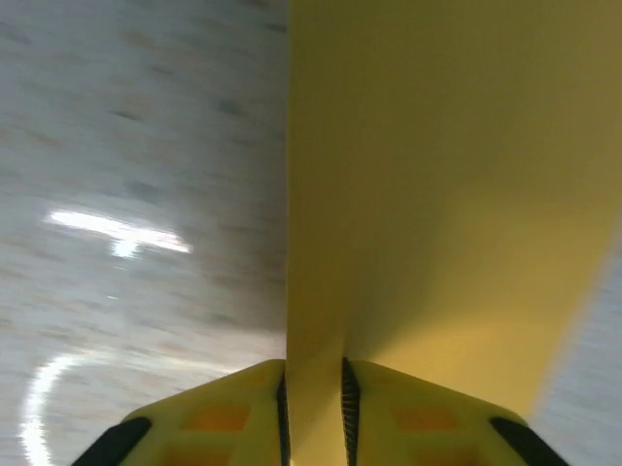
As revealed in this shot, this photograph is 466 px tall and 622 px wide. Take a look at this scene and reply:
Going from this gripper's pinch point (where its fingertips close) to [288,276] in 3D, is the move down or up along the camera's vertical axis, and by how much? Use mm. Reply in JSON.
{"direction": "up", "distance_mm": 25}

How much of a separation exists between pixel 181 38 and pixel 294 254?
0.05 meters

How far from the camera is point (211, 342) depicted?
10.6 cm

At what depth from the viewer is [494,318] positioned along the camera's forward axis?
11.3 centimetres

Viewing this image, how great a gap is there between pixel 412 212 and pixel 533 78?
3.9 centimetres

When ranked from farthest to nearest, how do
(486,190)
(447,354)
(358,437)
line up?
1. (447,354)
2. (486,190)
3. (358,437)

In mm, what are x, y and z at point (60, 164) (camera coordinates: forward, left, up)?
(79, 53, 15)

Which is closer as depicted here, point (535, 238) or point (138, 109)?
point (138, 109)

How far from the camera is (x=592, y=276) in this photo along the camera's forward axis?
11.3cm

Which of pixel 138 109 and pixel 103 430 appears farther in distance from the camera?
pixel 103 430

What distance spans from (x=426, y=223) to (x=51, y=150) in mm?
86

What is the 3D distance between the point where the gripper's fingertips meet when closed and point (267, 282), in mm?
27

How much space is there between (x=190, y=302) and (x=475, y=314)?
81 millimetres

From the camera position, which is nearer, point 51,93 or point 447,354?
point 51,93

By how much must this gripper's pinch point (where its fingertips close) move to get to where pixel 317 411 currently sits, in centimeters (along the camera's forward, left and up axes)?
(2.5, 0.0, -2.0)

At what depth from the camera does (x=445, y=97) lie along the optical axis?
8.2 cm

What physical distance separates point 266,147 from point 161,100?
23 millimetres

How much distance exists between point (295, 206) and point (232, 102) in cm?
2.6

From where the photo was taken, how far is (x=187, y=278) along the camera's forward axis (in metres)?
0.10

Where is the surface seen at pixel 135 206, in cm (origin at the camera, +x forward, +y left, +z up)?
(8.5, 4.0, 0.7)

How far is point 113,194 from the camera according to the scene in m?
0.08

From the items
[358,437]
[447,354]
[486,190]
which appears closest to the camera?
[358,437]

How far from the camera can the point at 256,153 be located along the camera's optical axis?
8.4 centimetres

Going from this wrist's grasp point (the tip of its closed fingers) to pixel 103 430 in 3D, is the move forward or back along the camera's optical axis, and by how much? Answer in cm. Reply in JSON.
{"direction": "forward", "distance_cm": 2.4}

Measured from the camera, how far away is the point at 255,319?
0.10 metres

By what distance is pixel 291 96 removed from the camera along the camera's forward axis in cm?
7.8

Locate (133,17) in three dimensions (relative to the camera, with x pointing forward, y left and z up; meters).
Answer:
(0.069, 0.033, 0.040)
